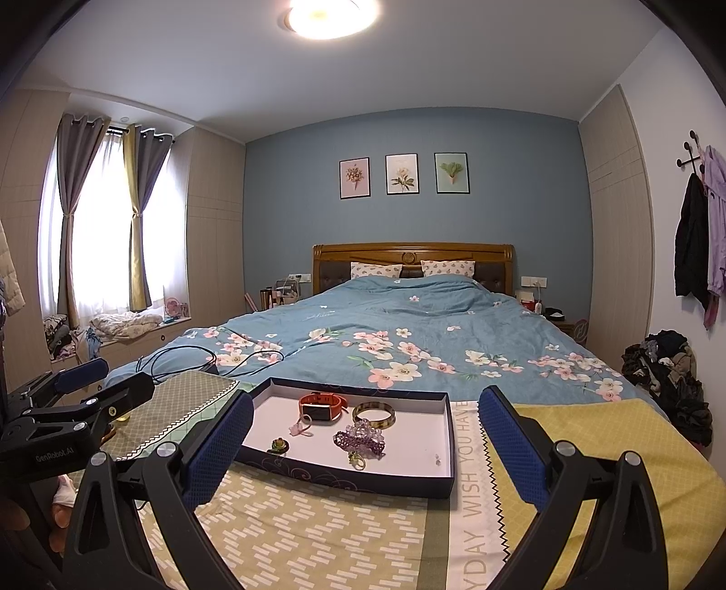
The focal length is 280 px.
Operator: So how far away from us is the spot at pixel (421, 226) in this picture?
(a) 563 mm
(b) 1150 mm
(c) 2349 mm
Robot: (c)
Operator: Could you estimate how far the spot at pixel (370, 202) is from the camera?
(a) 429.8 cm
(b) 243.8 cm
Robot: (b)
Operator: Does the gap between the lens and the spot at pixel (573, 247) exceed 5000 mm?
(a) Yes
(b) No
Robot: (b)
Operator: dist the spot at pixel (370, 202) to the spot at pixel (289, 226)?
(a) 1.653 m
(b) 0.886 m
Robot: (b)
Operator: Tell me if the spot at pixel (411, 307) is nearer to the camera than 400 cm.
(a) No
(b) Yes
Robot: (b)
